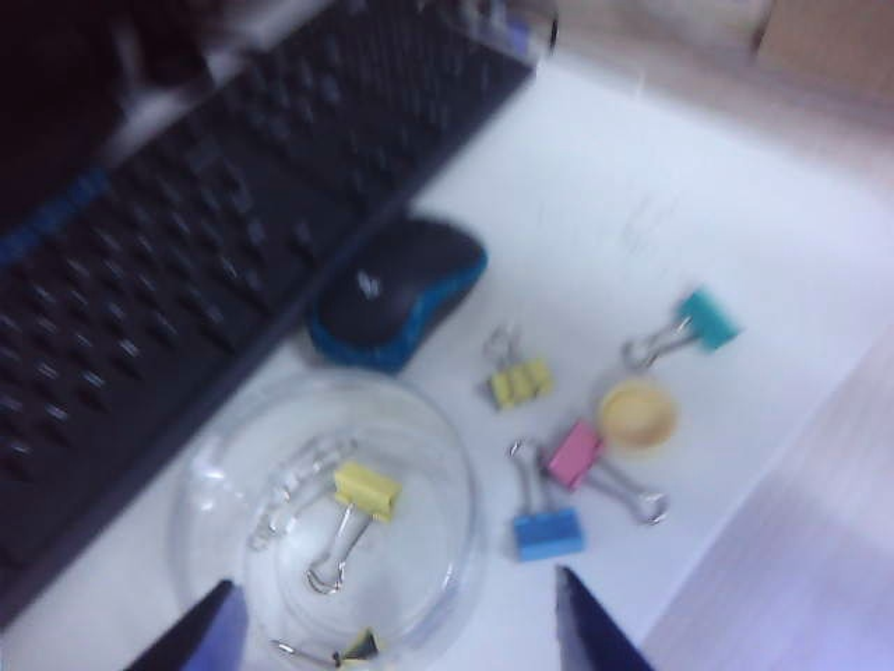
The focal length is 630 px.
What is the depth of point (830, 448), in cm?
32.1
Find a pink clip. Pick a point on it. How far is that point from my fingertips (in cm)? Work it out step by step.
Where the fingertips would meet: at (396, 591), depth ≈ 9.5 cm
Pink clip: at (579, 450), depth ≈ 26.2 cm
Forward = object depth - fingertip depth = 26.2 - 9.5 = 16.7 cm
Right of the fingertips ≈ 5.9 cm
Down from the fingertips ≈ 0.9 cm
Total distance = √(forward² + right² + down²) = √(16.7² + 5.9² + 0.9²) = 17.7 cm
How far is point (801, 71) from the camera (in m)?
0.449
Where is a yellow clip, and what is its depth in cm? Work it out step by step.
Pixel: (365, 488)
Opposite edges: (334, 476), (394, 503)
Size in pixels = √((394 - 334)² + (503 - 476)²) = 66 px
Physical size ≈ 2.7 cm
Distance = focal length · physical size / size in pixels = 630 · 2.7 / 66 = 25.8 cm
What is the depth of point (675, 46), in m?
0.487
